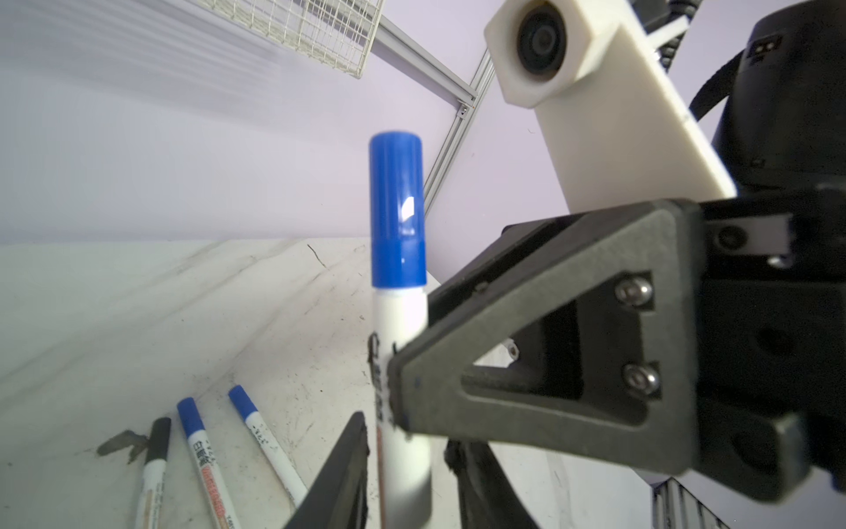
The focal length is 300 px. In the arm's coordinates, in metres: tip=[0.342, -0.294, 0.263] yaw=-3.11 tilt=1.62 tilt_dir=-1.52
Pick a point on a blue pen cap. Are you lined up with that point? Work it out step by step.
Blue pen cap: pixel (398, 241)
Spot straight below the gripper: (412, 432)
Gap right in the picture ≈ -0.028 m
Gap up in the picture ≈ -0.001 m
Picture right, in the arm's axes = (cos(yaw), sin(yaw)) = (cos(-3.11), sin(-3.11)) = (-1.000, -0.032)
Picture up, in the arm's axes = (-sin(yaw), cos(yaw)) = (0.032, -1.000)
Move = gap right × picture right + gap up × picture up = -0.028 × (-1.000, -0.032) + (-0.001) × (0.032, -1.000) = (0.028, 0.002) m
Goal = tip + move = (0.342, -0.294) + (0.028, 0.002) = (0.370, -0.292) m
Distance to move = √(0.028² + 0.002²) = 0.028 m
Lined up (within 0.02 m)? 0.028 ≥ 0.02, so no
